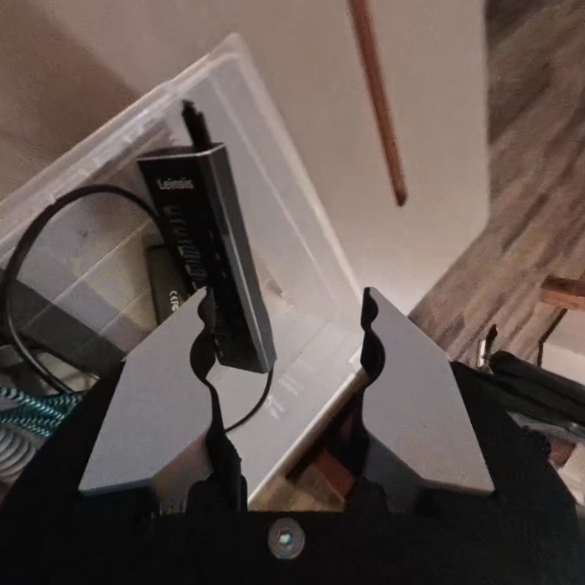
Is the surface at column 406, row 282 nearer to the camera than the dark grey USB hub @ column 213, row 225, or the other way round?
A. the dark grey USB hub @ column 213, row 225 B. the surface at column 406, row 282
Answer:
A
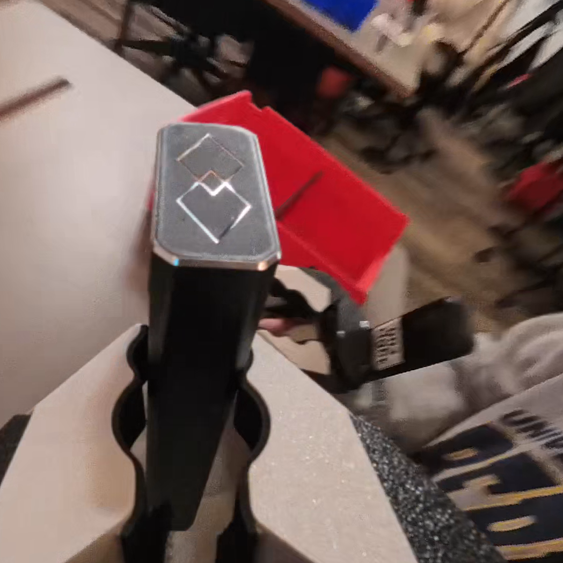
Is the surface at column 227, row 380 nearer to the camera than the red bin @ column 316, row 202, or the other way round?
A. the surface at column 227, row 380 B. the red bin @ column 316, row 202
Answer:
A
